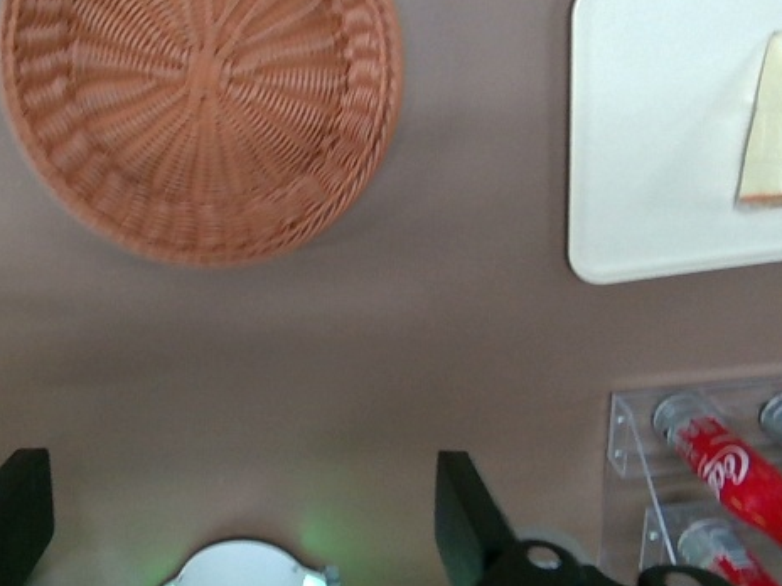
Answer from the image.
- how far do the fingers have to go forward to get to the reddish-brown wicker basket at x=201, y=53
Use cm. Digits only.
= 37.4
- To point my fingers straight at the reddish-brown wicker basket, up or down in my image?
= up
- How far left or right should I steer the arm to line up with the reddish-brown wicker basket (cm)? Digits only. Positive means right.
= -6.1
